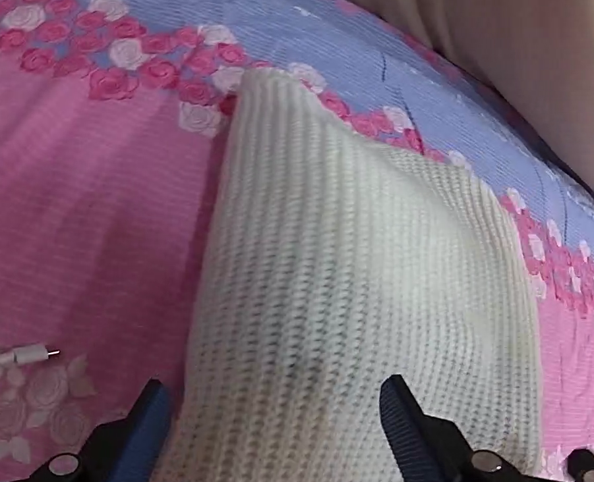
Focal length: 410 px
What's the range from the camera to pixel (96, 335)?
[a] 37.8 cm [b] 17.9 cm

[b] 17.9 cm

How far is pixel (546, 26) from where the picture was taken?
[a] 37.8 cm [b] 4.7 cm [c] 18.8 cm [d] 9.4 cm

[a] 37.8 cm

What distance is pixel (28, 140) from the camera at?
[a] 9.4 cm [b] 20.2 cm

[b] 20.2 cm

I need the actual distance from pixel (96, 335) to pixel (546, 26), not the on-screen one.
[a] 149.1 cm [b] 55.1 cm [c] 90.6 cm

[b] 55.1 cm

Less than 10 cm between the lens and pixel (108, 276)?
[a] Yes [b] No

[b] No

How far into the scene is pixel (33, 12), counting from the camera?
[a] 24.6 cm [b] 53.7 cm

[a] 24.6 cm

